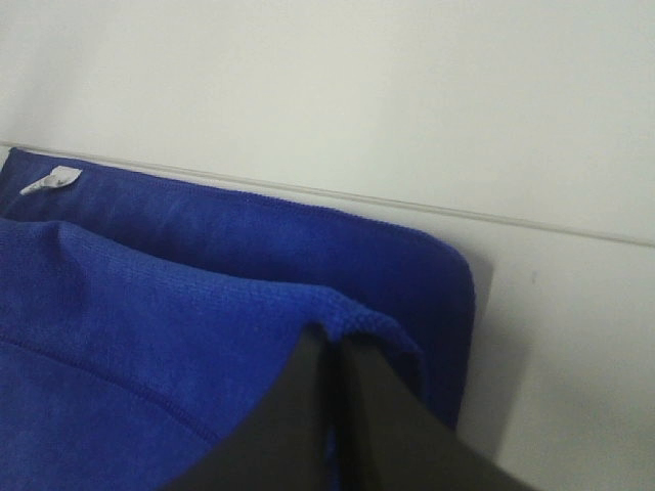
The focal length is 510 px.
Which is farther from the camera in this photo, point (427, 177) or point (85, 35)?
point (85, 35)

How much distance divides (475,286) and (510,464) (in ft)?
0.180

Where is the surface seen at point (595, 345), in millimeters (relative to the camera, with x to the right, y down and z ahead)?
(80, 35, 154)

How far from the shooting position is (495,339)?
0.546 ft

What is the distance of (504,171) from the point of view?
0.182m

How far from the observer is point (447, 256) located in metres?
0.173

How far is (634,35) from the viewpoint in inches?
6.79

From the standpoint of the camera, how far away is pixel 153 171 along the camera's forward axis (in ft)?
0.869

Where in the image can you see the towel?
[155, 349]

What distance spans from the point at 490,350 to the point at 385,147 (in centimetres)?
8.8

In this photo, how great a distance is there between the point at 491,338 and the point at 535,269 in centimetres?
2.6

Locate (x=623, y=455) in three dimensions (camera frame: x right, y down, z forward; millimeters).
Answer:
(84, 65, 146)

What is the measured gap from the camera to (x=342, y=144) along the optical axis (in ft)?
0.715

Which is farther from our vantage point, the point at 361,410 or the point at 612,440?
the point at 612,440

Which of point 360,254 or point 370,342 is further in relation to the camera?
point 360,254

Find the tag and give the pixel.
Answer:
[50, 181]

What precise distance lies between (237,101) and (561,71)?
14.5cm

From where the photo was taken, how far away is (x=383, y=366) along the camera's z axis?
94 mm

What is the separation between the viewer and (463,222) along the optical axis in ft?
0.598
